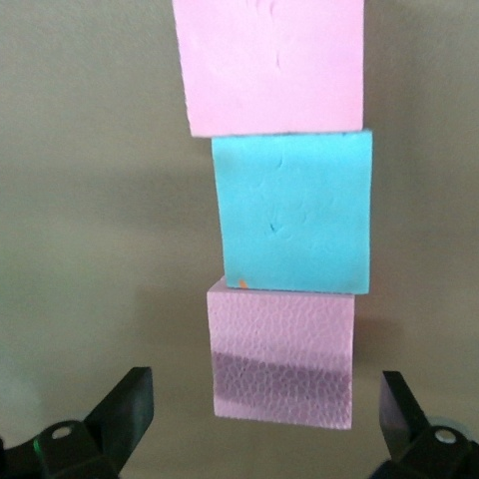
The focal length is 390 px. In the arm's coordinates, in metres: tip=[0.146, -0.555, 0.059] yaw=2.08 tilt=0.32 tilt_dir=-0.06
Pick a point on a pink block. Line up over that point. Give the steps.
Pink block: pixel (280, 344)
Going straight down, the gripper lands at: (267, 389)
Error right in the image ≈ 0.007 m
Error up in the image ≈ 0.023 m
Image right, in the arm's axes = (cos(yaw), sin(yaw)) = (cos(2.08), sin(2.08)) = (-0.487, 0.873)
Image up, in the arm's axes = (-sin(yaw), cos(yaw)) = (-0.873, -0.487)
Move = error right × image right + error up × image up = 0.007 × (-0.487, 0.873) + 0.023 × (-0.873, -0.487) = (-0.023, -0.005) m
New position = tip + move = (0.146, -0.555) + (-0.023, -0.005) = (0.123, -0.560) m
Length of the move = √((-0.023)² + (-0.005)²) = 0.024 m
Lined up already (within 0.02 m)? 0.024 ≥ 0.02, so no
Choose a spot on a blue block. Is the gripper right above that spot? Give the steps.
Blue block: pixel (293, 192)
Going straight down, the gripper lands at: (267, 389)
Error right in the image ≈ 0.011 m
Error up in the image ≈ 0.084 m
Image right, in the arm's axes = (cos(yaw), sin(yaw)) = (cos(2.08), sin(2.08)) = (-0.487, 0.873)
Image up, in the arm's axes = (-sin(yaw), cos(yaw)) = (-0.873, -0.487)
Move = error right × image right + error up × image up = 0.011 × (-0.487, 0.873) + 0.084 × (-0.873, -0.487) = (-0.079, -0.031) m
New position = tip + move = (0.146, -0.555) + (-0.079, -0.031) = (0.067, -0.586) m
Length of the move = √((-0.079)² + (-0.031)²) = 0.085 m
Lined up (within 0.02 m)? 0.085 ≥ 0.02, so no
